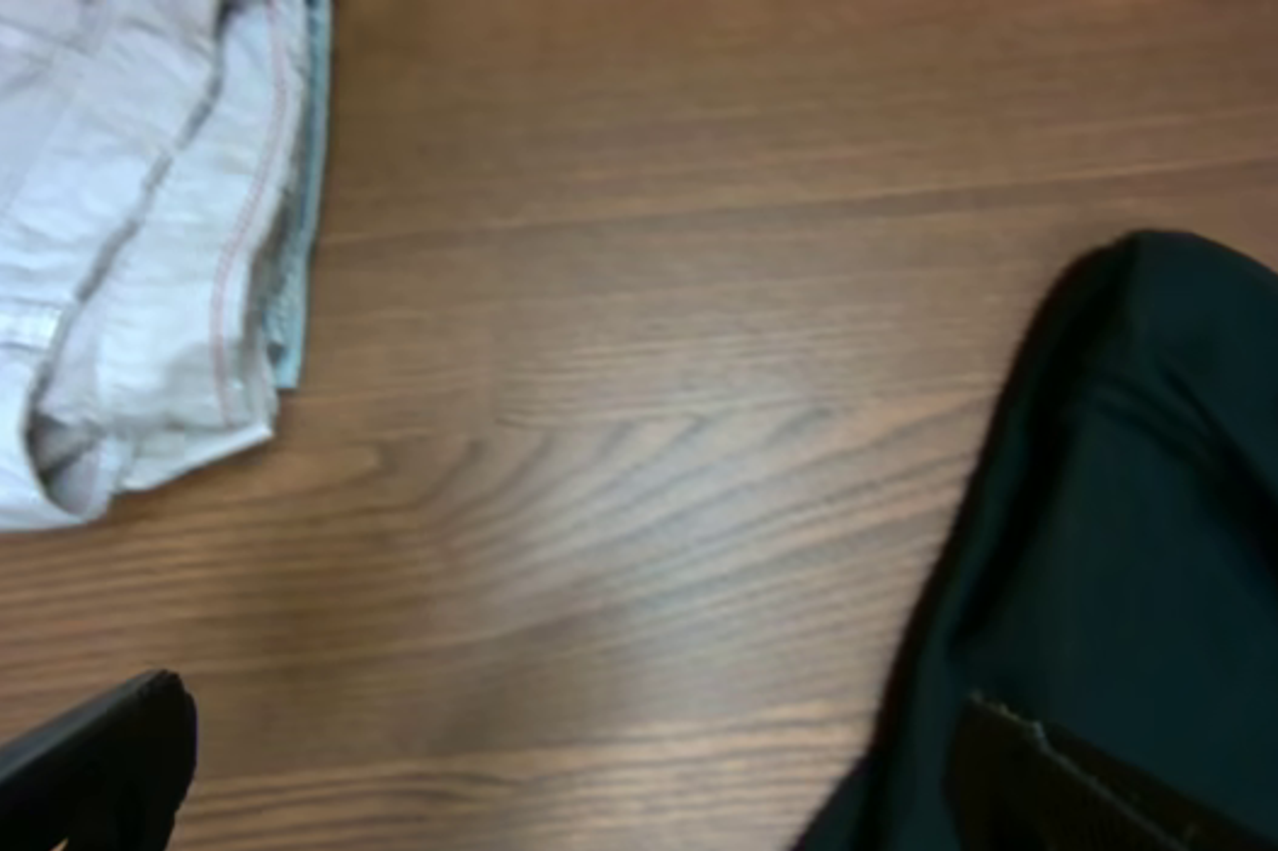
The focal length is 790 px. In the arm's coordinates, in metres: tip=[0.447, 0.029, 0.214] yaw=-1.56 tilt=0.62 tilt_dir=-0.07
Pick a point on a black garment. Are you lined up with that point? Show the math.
Black garment: at (1136, 607)
Where the gripper would land if lowered vertically: (540, 614)
Offset right in the picture ≈ 0.243 m
Offset up in the picture ≈ 0.004 m
Picture right, in the arm's axes = (cos(yaw), sin(yaw)) = (cos(-1.56), sin(-1.56)) = (0.011, -1.000)
Picture up, in the arm's axes = (-sin(yaw), cos(yaw)) = (1.000, 0.011)
Move = offset right × picture right + offset up × picture up = 0.243 × (0.011, -1.000) + 0.004 × (1.000, 0.011) = (0.007, -0.243) m
Goal = tip + move = (0.447, 0.029) + (0.007, -0.243) = (0.454, -0.214) m
Length of the move = √(0.007² + (-0.243)²) = 0.243 m
Lined up (within 0.02 m)? 0.243 ≥ 0.02, so no
